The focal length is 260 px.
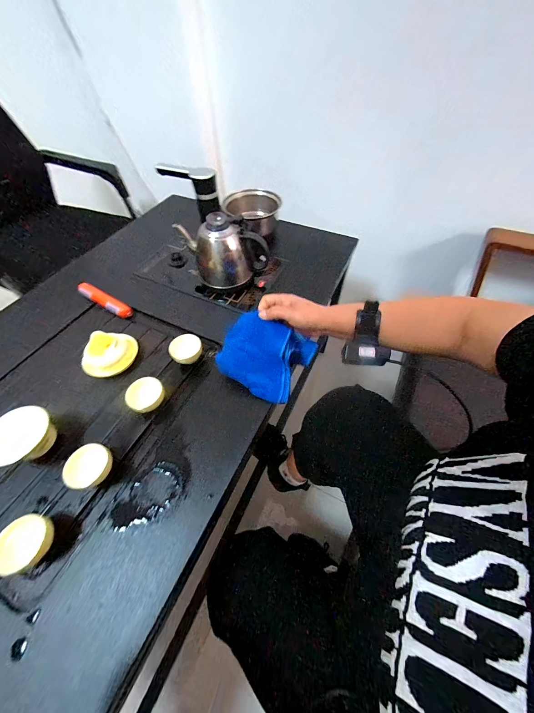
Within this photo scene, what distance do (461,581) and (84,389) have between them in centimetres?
64.0

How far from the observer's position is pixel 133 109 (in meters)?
0.937

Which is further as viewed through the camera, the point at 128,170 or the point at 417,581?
the point at 128,170

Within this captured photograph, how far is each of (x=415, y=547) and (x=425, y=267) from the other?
3.068 ft

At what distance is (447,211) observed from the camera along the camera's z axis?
2.242 ft

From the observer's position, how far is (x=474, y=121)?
0.406m

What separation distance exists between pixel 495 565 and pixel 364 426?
272 mm

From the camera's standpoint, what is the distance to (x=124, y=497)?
1.287 ft

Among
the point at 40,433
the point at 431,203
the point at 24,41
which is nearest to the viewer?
the point at 40,433

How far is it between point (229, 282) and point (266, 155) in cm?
47.6

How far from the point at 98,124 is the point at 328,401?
131.0cm

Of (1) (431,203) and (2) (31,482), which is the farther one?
(1) (431,203)

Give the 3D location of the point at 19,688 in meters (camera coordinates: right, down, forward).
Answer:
(-0.269, 0.360, 0.280)

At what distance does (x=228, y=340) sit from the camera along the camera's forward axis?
45.1 cm

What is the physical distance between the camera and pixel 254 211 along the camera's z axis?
0.775 metres

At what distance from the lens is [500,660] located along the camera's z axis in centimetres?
15.6

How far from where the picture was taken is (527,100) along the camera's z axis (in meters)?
0.381

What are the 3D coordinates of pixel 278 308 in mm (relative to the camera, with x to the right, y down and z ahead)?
(19, -78, 422)

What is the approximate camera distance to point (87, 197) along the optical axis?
3.568 feet

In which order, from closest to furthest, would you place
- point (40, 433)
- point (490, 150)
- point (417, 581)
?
point (417, 581) → point (40, 433) → point (490, 150)

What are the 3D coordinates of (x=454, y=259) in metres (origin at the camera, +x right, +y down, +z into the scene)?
(0.629, -0.326, 0.865)

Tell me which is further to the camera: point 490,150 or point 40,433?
point 490,150

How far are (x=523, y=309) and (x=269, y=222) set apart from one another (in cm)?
57.9
